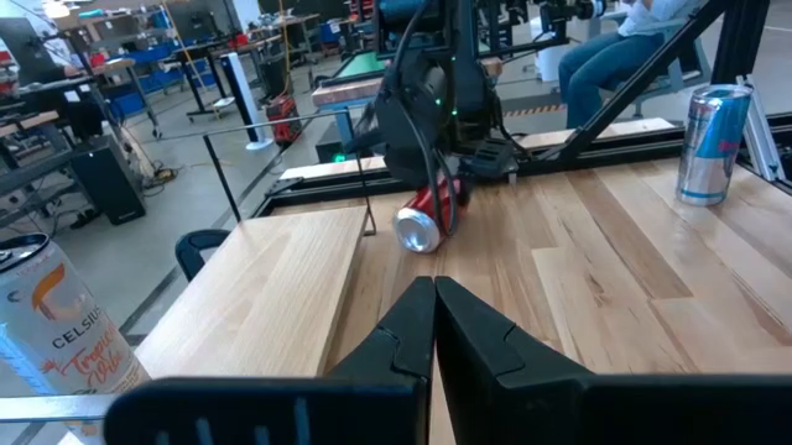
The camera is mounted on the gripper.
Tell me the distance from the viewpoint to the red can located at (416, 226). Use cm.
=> 49.5 cm
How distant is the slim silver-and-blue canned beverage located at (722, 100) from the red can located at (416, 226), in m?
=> 0.362 m
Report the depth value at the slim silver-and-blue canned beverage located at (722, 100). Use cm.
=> 43.0 cm
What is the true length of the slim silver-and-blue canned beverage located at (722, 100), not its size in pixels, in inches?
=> 5.4 in
